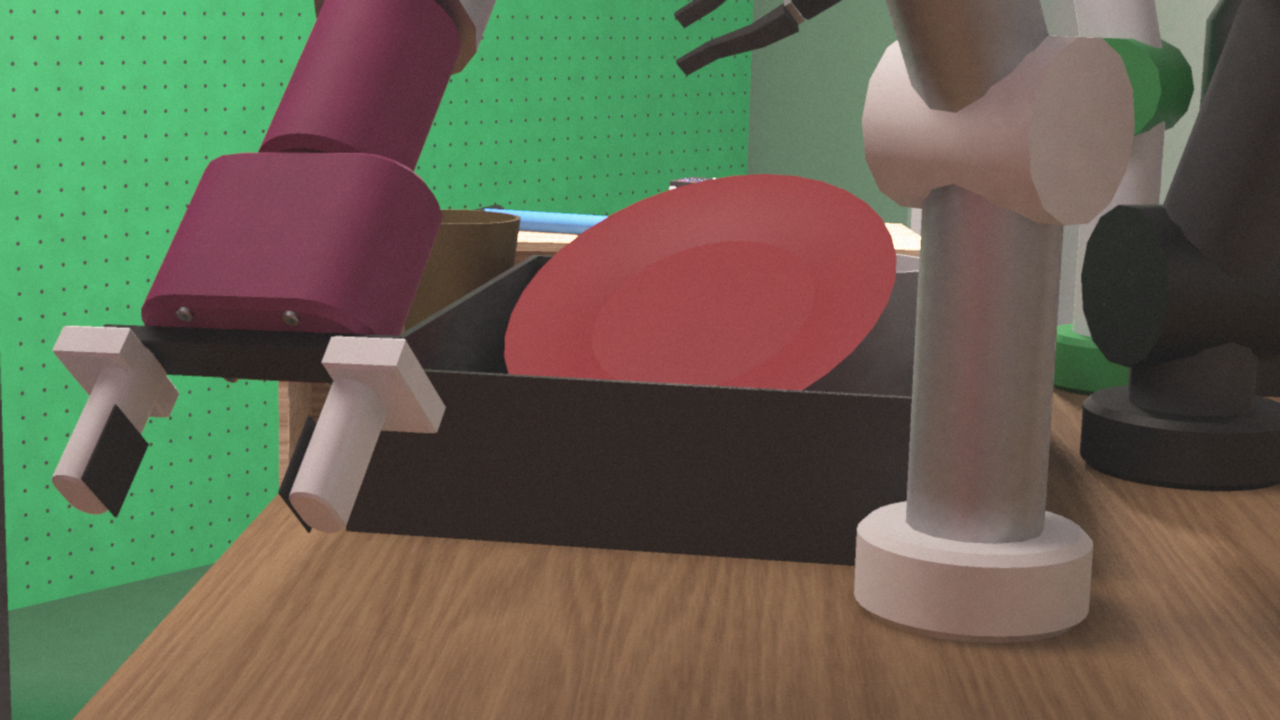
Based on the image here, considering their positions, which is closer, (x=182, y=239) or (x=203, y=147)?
(x=182, y=239)

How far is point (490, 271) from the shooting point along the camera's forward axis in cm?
125.4

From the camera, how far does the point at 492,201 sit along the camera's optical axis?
4554mm

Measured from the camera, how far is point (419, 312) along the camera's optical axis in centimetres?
126.0

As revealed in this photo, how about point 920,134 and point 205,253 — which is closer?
point 205,253

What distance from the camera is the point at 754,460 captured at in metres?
0.871

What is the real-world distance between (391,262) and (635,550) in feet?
1.129

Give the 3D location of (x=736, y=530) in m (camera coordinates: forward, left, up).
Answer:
(0.878, -0.042, -0.074)

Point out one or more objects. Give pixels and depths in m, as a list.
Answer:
- plate (711, 288): 1.073 m

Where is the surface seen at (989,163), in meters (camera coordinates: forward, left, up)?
(0.745, -0.129, 0.072)

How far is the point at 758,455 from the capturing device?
871mm

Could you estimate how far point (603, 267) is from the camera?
1107 mm

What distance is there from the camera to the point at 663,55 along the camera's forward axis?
4.913 m

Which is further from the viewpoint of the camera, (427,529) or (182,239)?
(427,529)

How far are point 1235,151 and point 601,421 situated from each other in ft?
1.134

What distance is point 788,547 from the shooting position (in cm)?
87.6

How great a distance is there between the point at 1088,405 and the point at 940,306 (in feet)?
1.048

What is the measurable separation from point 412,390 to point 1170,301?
56.4 cm
